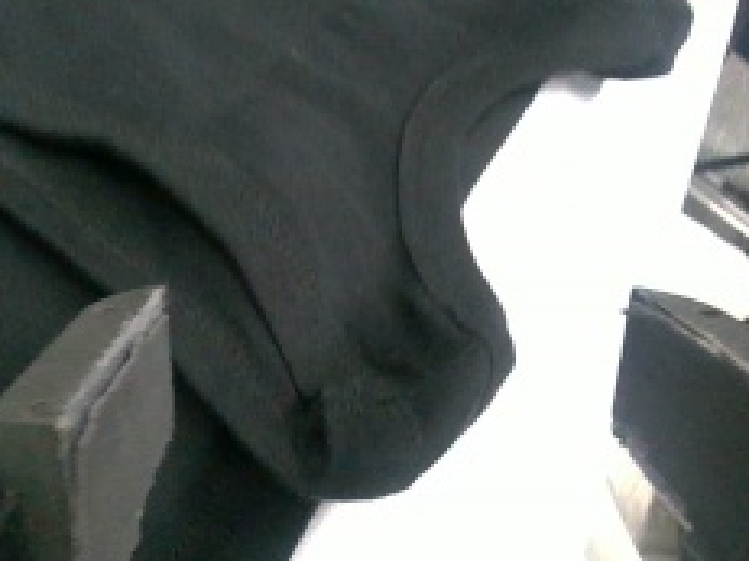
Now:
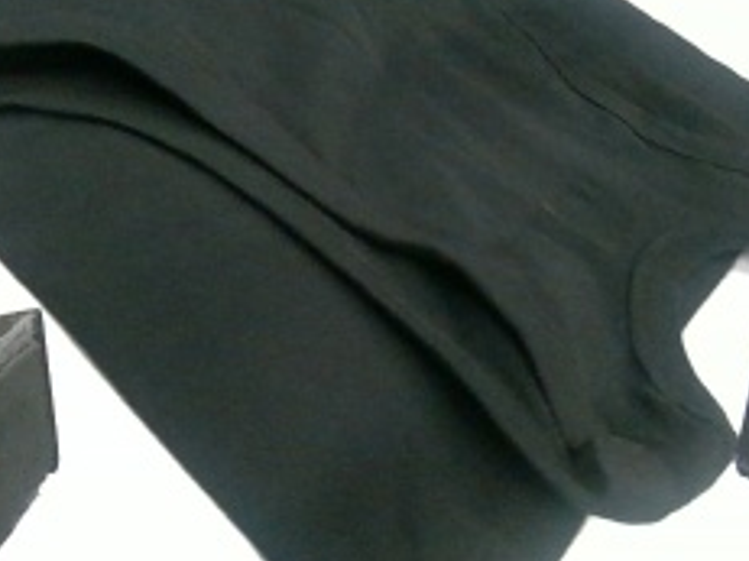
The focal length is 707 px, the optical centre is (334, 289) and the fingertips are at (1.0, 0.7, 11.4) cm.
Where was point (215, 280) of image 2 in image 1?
out of view
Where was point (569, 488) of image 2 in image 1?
[285, 467]
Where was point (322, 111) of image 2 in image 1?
out of view
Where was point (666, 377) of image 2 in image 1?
[438, 271]
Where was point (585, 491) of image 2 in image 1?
[305, 470]
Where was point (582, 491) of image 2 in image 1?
[301, 470]
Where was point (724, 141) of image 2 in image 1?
out of view
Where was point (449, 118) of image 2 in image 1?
out of view
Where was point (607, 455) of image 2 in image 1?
[339, 410]
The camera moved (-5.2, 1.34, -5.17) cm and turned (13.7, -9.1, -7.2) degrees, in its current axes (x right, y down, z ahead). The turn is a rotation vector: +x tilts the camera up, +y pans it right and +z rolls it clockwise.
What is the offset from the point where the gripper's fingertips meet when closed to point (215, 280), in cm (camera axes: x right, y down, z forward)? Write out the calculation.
Same point in image 1: out of view, so can't triangulate
Depth ≈ 19.6 cm
Right of the camera = (x - centre x) · depth / focal length = (215 - 334) · 19.6 / 707 = -3.3 cm
Down from the camera = (y - centre y) · depth / focal length = (280 - 289) · 19.6 / 707 = -0.2 cm
From the fingertips = (right, down, depth) - fingertips = (-3.3, -0.2, 19.6) - (1.0, 0.7, 11.4) = (-4.3, -0.9, 8.2) cm
Is that point where the fingertips would close? no
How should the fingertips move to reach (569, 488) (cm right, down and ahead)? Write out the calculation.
Same point in image 1: (285, 467)
Lens distortion: small
Corrected for the turn = (285, 467) rotated by (-13.7, 9.1, 7.2) degrees = (363, 661)
Parallax in x = 363 - 569 = -206 px
Pixels from centre = 363 - 334 = 29 px
Depth = (focal length · move right - pixels from centre · move ahead) / parallax = (707 · (-5.2) - 29 · (-5.17)) / (-206) = (-3676.4 - (-149.93)) / (-206) = -3526.47 / (-206) = 17.1 cm
Right of the camera = (x - centre x) · depth / focal length = (569 - 334) · 17.1 / 707 = 5.7 cm
Down from the camera = (y - centre y) · depth / focal length = (488 - 289) · 17.1 / 707 = 4.8 cm
From the fingertips = (right, down, depth) - fingertips = (5.7, 4.8, 17.1) - (1.0, 0.7, 11.4) = (4.7, 4.1, 5.7) cm
Is that point where the fingertips would close? no
